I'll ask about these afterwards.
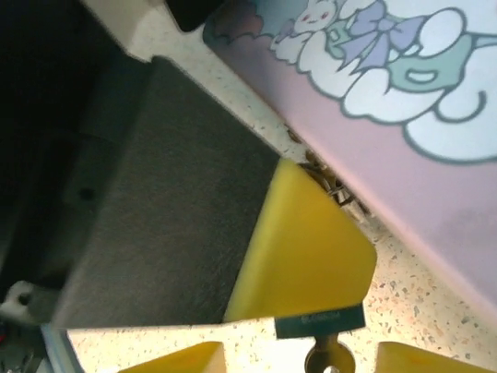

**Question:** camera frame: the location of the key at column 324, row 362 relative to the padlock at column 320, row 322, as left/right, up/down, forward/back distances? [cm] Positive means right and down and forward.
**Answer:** (0.2, 1.3, 0.8)

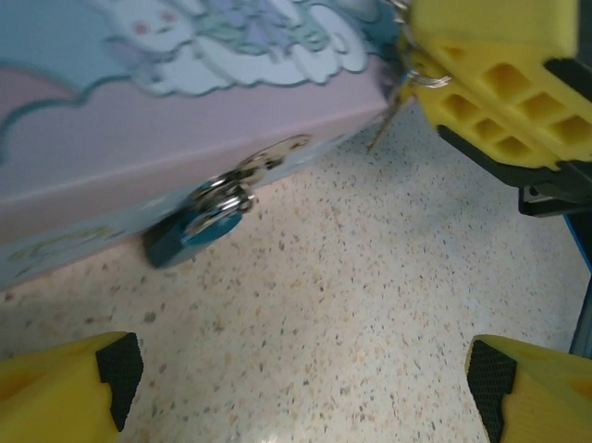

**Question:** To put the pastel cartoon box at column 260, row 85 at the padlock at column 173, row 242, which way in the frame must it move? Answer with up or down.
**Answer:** down

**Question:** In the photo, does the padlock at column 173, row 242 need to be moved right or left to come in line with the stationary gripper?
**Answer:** right

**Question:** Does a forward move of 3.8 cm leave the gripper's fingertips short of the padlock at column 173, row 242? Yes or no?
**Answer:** No

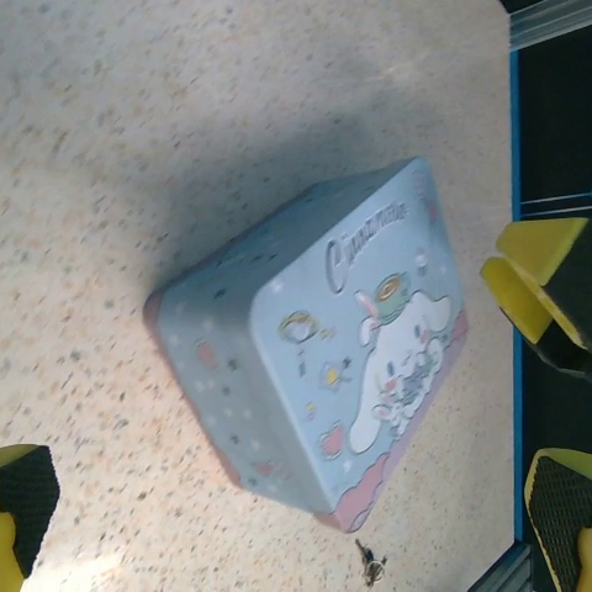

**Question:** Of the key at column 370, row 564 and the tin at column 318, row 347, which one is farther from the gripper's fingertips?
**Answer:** key

